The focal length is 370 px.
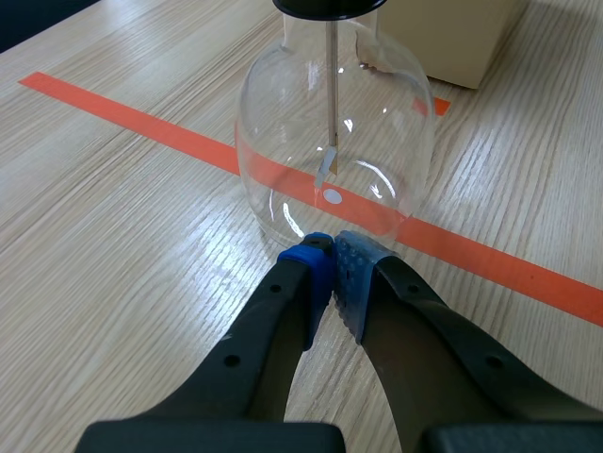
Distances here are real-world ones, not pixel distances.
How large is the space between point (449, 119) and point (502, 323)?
0.15 meters

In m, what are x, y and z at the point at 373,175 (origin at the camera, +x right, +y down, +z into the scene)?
(0.041, -0.035, 0.219)

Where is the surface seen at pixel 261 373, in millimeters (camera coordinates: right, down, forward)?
(-9, 28, 74)

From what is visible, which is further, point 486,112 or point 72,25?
point 72,25

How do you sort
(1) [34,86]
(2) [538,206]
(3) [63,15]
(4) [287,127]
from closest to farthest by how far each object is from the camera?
1. (4) [287,127]
2. (2) [538,206]
3. (1) [34,86]
4. (3) [63,15]

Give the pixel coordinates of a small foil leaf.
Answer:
(328, 163)

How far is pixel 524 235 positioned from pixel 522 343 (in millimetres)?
62

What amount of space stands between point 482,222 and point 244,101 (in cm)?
14.3

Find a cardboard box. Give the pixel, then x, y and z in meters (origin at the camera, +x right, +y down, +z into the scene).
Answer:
(453, 38), at (0.103, -0.136, 0.254)

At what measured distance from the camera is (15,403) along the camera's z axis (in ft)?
0.54

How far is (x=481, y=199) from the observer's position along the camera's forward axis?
0.21 meters

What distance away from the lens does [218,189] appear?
0.761ft

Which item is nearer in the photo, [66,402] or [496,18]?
[66,402]

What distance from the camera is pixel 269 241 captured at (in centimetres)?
20.7

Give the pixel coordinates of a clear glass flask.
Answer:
(335, 142)

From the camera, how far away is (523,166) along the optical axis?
229 millimetres

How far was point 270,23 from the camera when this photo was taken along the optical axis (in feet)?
1.16

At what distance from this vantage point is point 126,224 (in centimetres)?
22.0

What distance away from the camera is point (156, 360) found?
17.1cm
